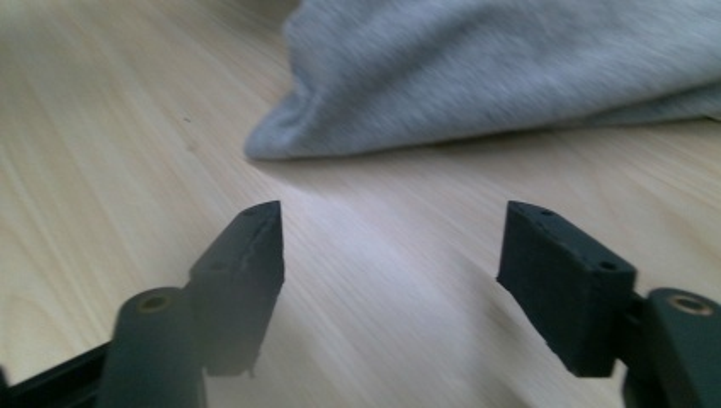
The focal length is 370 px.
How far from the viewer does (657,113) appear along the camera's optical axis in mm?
141

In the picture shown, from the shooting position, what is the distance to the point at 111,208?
147 millimetres

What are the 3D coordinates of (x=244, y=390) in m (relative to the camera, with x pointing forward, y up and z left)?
(0.107, -0.054, 0.034)

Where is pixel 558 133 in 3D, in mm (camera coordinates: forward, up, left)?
(149, 28, -80)

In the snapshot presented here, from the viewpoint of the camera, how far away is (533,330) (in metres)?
0.11

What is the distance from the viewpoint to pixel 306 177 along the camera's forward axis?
146 mm

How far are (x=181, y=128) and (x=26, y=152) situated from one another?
0.07 metres

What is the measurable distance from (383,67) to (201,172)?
85 millimetres

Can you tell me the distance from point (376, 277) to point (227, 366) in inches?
2.42

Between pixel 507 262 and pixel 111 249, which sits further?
pixel 111 249

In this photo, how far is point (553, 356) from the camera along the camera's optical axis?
10.5 centimetres

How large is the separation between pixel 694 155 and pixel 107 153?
23.9 cm

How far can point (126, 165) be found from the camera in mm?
158

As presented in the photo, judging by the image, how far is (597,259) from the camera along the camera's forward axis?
0.222 feet

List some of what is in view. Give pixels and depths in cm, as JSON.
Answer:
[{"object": "shorts", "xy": [510, 77], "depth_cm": 12.8}]

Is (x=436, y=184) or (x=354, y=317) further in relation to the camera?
(x=436, y=184)

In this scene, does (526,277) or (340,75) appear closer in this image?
(526,277)

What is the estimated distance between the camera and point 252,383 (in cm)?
10.8
